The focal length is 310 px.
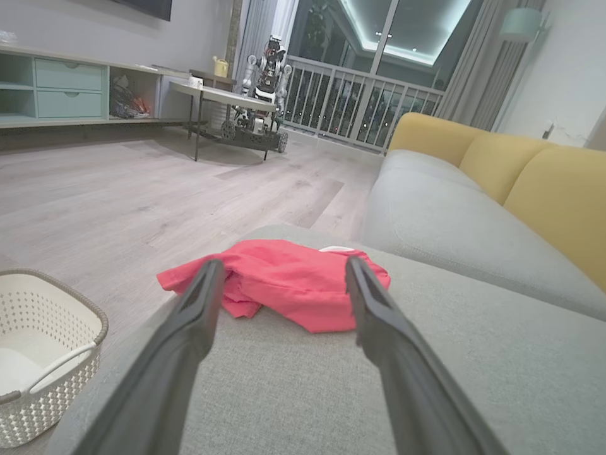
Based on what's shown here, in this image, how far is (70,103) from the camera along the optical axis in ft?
5.419

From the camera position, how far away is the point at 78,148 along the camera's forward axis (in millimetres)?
1816

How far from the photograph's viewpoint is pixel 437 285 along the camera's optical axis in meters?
0.472

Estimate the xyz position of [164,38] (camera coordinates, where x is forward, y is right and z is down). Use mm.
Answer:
(2541, -1164, -1591)

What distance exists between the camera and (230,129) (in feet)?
9.687

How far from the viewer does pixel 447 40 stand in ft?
11.458

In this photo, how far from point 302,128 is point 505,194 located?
2.984m

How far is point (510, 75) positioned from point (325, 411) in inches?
158.13

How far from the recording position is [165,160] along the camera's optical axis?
198.8cm

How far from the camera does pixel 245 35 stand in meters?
3.418

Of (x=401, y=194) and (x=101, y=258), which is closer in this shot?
(x=101, y=258)

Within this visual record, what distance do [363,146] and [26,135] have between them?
3414mm

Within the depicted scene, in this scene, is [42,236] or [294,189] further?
[294,189]

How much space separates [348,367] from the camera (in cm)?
28.2

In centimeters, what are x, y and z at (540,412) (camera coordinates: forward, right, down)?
(28.3, 22.2, 17.3)

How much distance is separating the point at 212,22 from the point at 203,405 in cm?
365.4

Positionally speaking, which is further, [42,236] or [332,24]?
[332,24]

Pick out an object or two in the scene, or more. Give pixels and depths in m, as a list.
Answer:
- garment [285, 287]: 0.305 m
